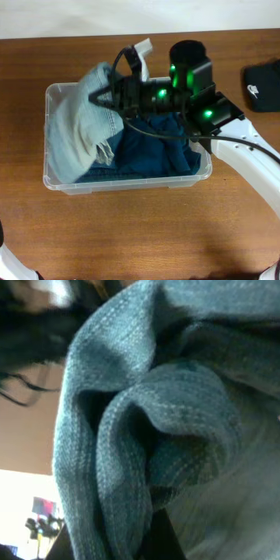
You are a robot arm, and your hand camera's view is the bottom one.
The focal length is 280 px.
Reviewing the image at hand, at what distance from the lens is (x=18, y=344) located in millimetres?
263

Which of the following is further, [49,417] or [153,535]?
[49,417]

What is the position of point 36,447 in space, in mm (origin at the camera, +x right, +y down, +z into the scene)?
(-293, 80, 776)

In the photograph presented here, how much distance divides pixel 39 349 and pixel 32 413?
1.664ft

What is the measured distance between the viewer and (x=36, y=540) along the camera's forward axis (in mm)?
2226

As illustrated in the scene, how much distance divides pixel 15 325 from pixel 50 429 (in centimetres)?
54.3

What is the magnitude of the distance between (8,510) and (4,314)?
232.0cm

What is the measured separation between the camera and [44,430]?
769 mm

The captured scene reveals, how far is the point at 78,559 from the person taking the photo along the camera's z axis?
0.07 metres

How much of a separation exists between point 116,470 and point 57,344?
250 millimetres

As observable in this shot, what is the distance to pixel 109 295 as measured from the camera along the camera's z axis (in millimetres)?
267

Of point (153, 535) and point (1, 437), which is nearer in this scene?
point (153, 535)

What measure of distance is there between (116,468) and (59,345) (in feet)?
0.82

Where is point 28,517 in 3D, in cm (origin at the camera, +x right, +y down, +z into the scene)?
(-92.3, 81.1, 224.2)

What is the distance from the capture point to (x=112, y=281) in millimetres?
266

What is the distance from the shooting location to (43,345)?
0.28 m

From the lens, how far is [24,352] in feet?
0.88

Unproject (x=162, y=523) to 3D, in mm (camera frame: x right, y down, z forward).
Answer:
(6, 28, 79)

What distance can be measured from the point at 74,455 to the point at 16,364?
0.24 metres

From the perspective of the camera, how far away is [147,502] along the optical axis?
0.232 ft
